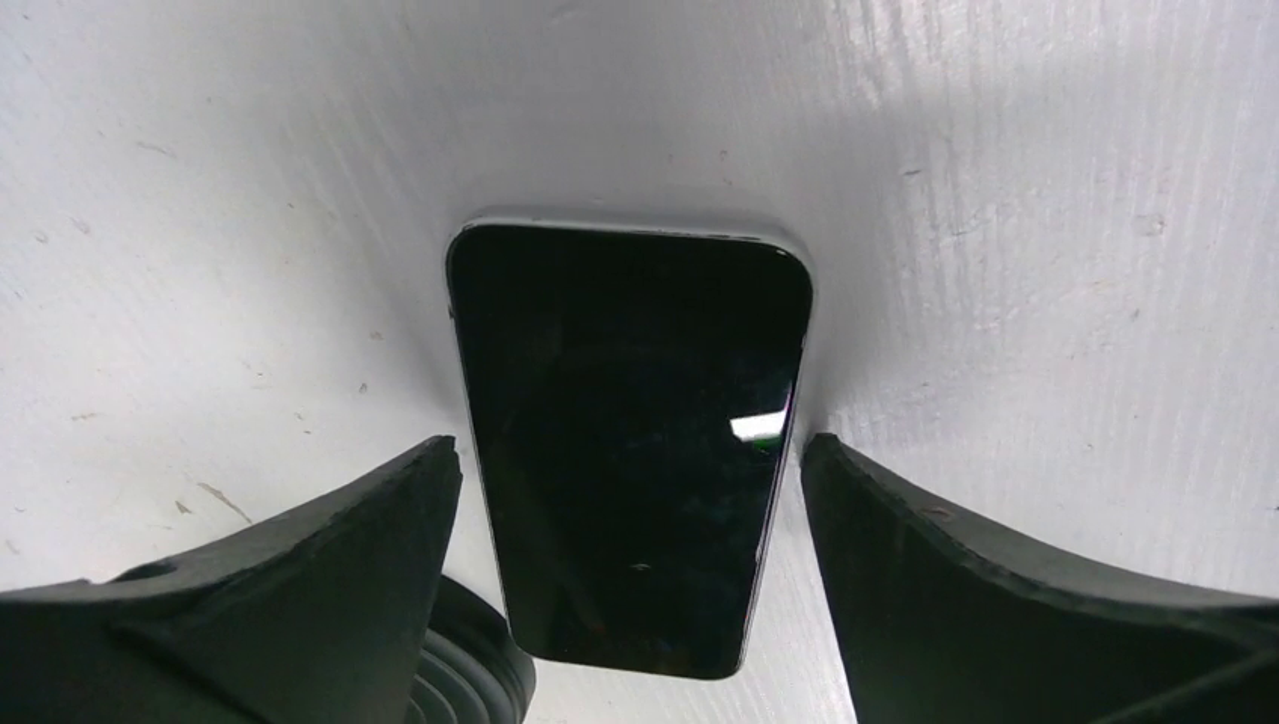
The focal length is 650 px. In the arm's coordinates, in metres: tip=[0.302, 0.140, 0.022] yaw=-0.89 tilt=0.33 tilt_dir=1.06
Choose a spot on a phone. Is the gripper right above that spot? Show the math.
Phone: at (631, 439)
Spot straight below the gripper: (634, 445)
Error right in the picture ≈ 0.000 m
Error up in the picture ≈ 0.003 m
Picture right, in the arm's axes = (cos(yaw), sin(yaw)) = (cos(-0.89), sin(-0.89)) = (0.629, -0.777)
Picture up, in the arm's axes = (-sin(yaw), cos(yaw)) = (0.777, 0.629)
Move = error right * picture right + error up * picture up = 0.000 * (0.629, -0.777) + 0.003 * (0.777, 0.629) = (0.002, 0.002) m
Target = tip + move = (0.302, 0.140) + (0.002, 0.002) = (0.304, 0.142) m
Distance to move = sqrt(0.002^2 + 0.002^2) = 0.003 m
Lined up (within 0.02 m)? 0.003 < 0.02, so yes
